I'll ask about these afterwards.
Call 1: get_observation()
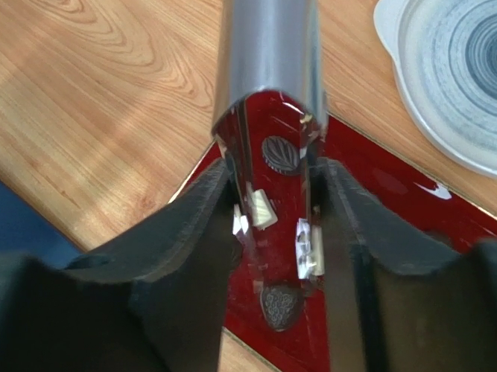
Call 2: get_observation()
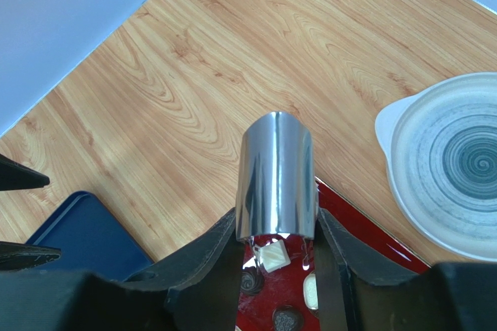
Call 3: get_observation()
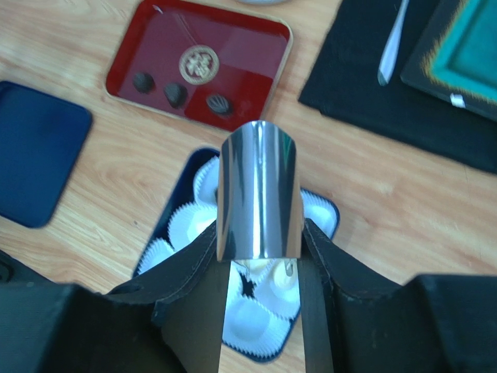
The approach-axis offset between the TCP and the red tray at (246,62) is 0.333 meters.
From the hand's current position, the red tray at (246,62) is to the left.
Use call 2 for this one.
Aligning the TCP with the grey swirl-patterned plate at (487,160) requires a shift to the right.
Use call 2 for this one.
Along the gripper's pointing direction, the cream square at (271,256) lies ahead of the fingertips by 0.063 meters.
